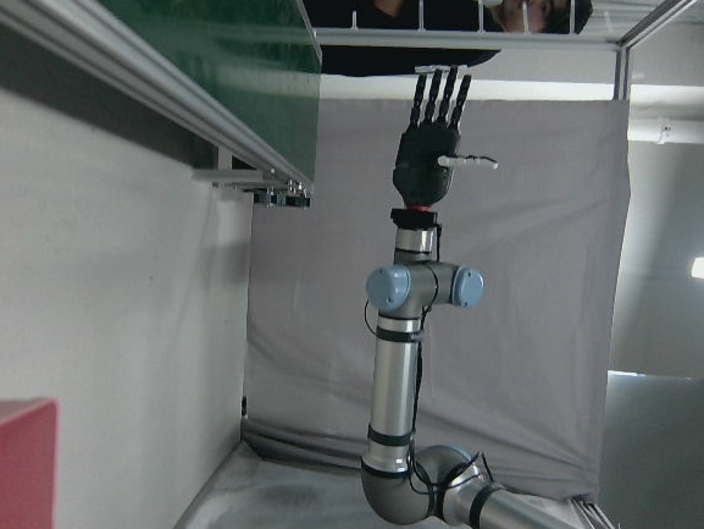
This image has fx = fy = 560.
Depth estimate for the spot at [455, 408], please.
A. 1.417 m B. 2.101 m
A
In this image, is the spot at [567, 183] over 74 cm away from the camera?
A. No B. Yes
B
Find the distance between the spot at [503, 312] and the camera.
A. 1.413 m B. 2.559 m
A
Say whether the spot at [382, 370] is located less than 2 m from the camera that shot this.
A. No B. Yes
B
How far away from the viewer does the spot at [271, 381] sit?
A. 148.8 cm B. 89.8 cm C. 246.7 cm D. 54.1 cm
A
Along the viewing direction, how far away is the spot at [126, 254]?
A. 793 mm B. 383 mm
A
